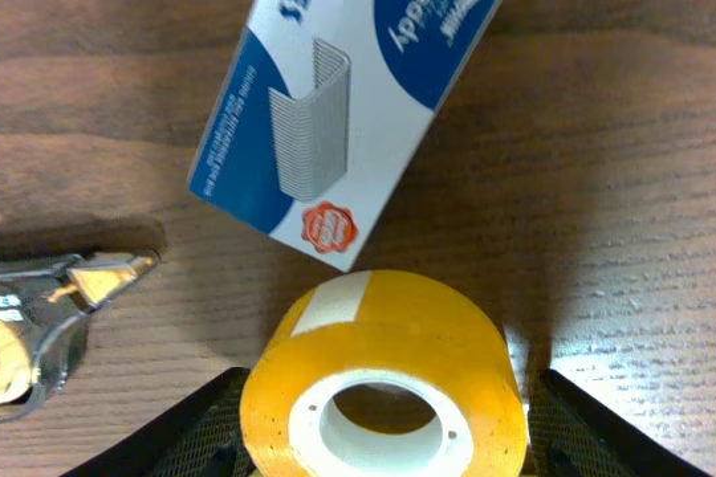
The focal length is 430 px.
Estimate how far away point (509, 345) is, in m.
0.09
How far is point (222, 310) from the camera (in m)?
0.10
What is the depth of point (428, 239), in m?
0.09
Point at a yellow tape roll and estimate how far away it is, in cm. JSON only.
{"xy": [381, 329], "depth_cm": 7.3}
